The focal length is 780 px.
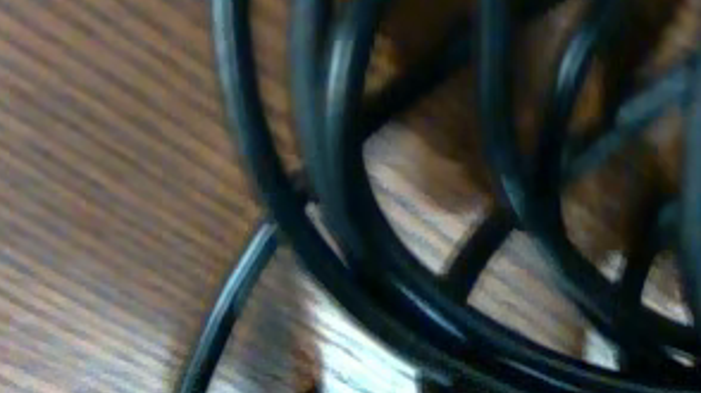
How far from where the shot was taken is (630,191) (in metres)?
0.087

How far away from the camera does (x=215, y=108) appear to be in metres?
0.081

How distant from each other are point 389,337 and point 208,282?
2.2cm

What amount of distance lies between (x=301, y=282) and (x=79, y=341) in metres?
0.026

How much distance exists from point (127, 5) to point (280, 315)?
38mm

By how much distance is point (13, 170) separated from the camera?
3.31 inches

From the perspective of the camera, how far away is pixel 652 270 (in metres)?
0.091

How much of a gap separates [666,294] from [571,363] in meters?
0.019

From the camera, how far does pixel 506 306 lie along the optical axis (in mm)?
93

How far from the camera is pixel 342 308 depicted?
3.33 inches

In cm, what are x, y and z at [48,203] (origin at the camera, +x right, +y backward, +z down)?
(-3.1, -8.6, 0.1)

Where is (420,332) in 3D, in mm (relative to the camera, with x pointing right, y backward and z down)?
(8, -84, 15)

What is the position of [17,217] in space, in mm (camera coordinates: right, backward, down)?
(-34, -86, 2)

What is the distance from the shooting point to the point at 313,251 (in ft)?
0.273

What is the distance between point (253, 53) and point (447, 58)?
0.063 ft

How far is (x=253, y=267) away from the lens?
0.089 meters

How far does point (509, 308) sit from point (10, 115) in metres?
0.058

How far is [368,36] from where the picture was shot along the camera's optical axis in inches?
2.92
